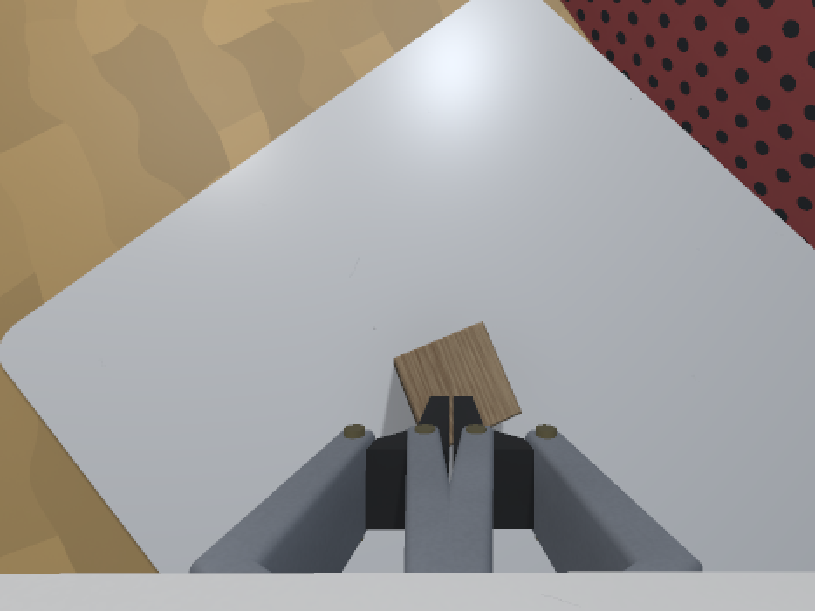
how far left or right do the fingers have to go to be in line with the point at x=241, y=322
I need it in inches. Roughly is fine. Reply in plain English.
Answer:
With respect to the gripper tips, the lateral displacement of the point at x=241, y=322 is 4 inches left.
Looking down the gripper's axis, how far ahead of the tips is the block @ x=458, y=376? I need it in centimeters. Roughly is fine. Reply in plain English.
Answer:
The forward offset of the block @ x=458, y=376 from the gripper's fingertips along the approach axis is 7 centimeters.
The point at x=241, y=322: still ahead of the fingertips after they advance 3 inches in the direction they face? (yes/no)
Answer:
yes
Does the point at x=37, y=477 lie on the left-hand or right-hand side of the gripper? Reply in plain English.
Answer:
Compared with the jaws, the point at x=37, y=477 is off to the left.
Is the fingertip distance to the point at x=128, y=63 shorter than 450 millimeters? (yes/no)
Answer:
yes
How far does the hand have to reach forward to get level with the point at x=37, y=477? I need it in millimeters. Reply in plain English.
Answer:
The axial distance from the jaws to the point at x=37, y=477 is 82 millimeters.
